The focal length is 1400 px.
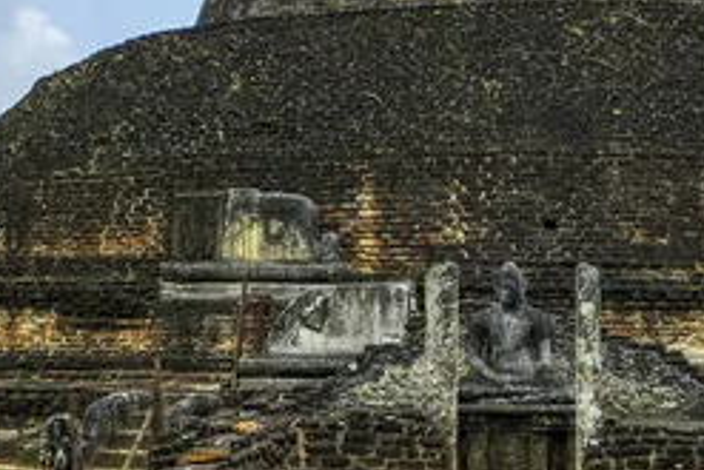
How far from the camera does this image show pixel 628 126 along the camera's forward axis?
14464 mm

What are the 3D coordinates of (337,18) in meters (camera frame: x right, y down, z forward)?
(-0.16, -2.52, 16.38)

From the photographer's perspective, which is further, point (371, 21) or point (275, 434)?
point (371, 21)

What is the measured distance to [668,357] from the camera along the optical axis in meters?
10.3

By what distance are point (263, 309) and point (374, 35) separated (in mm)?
3824

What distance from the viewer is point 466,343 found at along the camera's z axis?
1067 cm

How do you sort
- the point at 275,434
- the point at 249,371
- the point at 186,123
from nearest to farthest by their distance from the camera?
the point at 275,434 → the point at 249,371 → the point at 186,123

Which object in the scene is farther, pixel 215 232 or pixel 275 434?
pixel 215 232

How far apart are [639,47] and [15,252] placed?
23.9ft

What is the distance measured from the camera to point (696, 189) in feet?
45.9

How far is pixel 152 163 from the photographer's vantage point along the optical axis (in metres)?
15.3

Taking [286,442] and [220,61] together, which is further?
[220,61]

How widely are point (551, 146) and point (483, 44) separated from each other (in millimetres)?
1885

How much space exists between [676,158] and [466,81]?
99.1 inches

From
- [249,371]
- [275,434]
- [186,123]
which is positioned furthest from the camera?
[186,123]

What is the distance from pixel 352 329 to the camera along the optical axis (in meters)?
13.5

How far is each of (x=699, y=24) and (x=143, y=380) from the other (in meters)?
7.30

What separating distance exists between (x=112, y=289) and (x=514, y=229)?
167 inches

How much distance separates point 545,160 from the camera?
14.0 m

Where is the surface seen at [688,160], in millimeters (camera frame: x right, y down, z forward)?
(3435, -762, 14035)

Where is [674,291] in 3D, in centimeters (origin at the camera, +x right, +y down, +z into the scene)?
(314, 56, 1342)

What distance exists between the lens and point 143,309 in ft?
48.1

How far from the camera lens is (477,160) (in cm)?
1408
